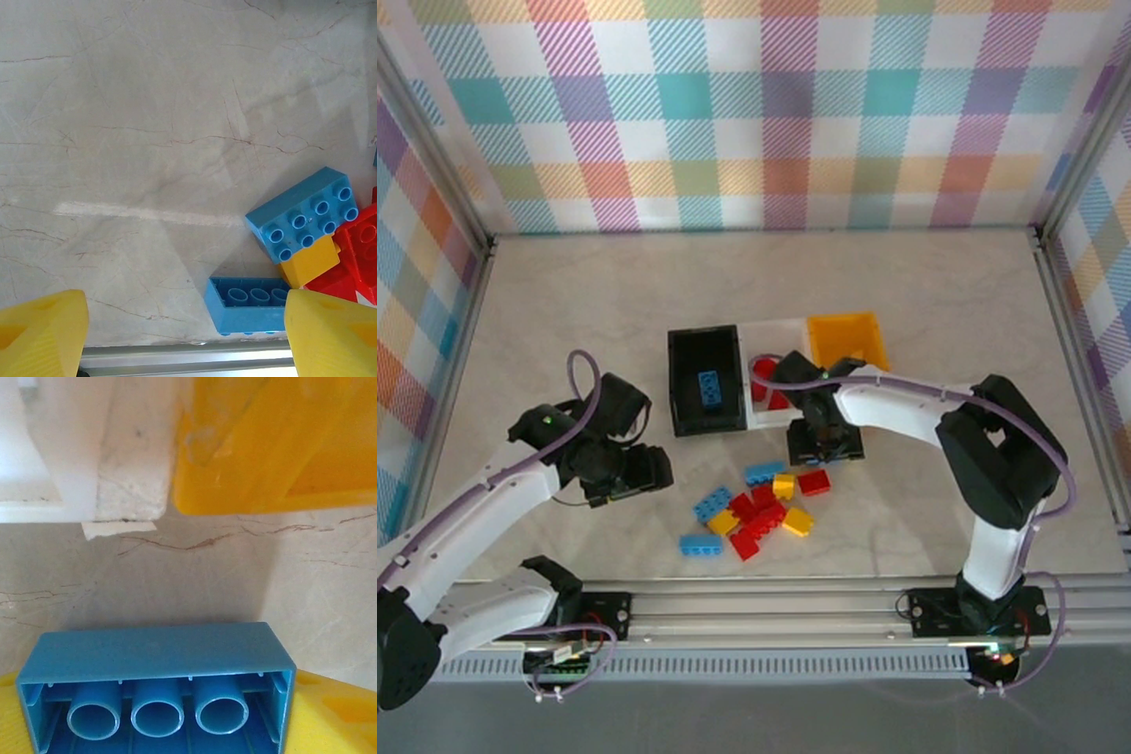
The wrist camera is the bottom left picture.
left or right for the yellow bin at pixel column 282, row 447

right

